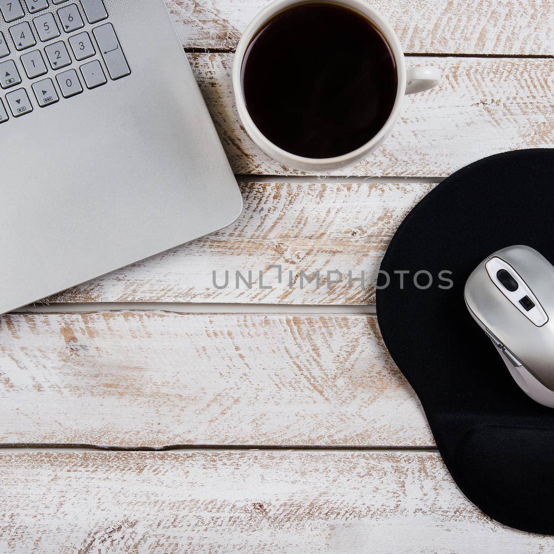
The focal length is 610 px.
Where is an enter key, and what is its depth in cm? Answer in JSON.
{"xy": [111, 51], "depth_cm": 34.9}
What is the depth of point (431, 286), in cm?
39.8
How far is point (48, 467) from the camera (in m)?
0.41
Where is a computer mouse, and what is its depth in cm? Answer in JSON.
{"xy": [542, 327], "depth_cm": 35.1}
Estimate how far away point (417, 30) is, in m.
0.41
